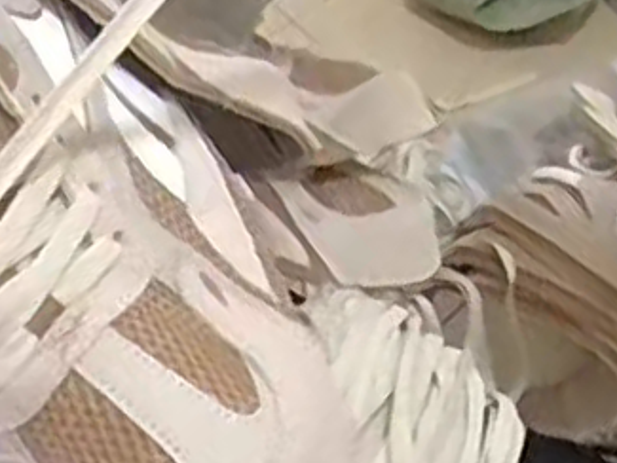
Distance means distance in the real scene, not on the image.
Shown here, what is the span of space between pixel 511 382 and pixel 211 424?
426 mm

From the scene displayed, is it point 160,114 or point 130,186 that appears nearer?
point 130,186

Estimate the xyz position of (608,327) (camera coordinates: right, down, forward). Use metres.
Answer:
(0.186, 0.060, 0.662)

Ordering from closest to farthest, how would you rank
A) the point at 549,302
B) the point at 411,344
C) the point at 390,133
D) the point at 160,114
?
the point at 160,114, the point at 411,344, the point at 390,133, the point at 549,302

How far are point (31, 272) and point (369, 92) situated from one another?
0.296 m

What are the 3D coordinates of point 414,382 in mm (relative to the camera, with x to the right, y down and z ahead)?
(40, 56, 407)

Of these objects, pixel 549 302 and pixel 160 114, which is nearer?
pixel 160 114

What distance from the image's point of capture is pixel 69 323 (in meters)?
0.304

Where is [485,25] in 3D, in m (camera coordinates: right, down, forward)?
(0.164, -0.192, 0.983)

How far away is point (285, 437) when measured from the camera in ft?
0.977

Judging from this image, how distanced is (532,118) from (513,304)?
256 millimetres

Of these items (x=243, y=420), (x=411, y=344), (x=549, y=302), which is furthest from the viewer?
(x=549, y=302)

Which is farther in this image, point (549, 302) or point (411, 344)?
point (549, 302)

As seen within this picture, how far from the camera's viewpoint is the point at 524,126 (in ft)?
2.906

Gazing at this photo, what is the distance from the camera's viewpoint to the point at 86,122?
12.73 inches

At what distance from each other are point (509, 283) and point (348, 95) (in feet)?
0.600

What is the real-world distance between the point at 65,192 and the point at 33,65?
1.55 inches

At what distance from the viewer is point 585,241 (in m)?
0.651

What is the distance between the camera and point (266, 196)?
531 mm

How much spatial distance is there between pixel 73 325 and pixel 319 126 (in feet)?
0.836

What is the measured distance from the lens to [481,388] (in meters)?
0.430

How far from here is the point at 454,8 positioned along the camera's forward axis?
1001 mm

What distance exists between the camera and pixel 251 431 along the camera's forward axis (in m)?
0.296
